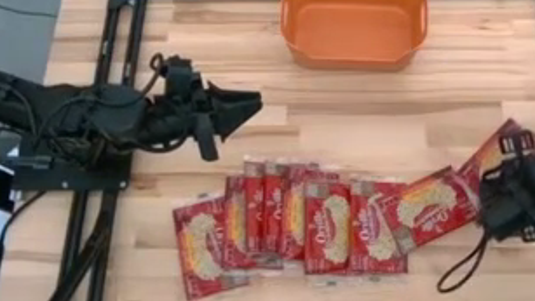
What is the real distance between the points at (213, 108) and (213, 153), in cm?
6.6
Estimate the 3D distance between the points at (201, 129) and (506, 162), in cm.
52.5
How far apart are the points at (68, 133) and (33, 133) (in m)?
0.18
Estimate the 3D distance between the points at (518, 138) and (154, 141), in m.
0.58
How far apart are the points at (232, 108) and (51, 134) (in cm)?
33.9
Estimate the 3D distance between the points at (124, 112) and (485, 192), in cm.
57.3
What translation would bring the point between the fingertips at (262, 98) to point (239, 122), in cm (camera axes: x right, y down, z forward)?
-2.7, 3.2, -2.9
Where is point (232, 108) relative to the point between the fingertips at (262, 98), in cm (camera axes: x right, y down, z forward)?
-3.4, 1.2, -4.2
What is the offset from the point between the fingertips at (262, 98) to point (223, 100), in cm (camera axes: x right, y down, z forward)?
-5.6, 0.3, 0.4
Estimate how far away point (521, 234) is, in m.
0.91
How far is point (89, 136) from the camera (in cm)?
70.3
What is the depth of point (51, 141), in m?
0.88
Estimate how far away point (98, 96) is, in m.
0.66
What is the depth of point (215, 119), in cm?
73.2
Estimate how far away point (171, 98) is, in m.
0.73
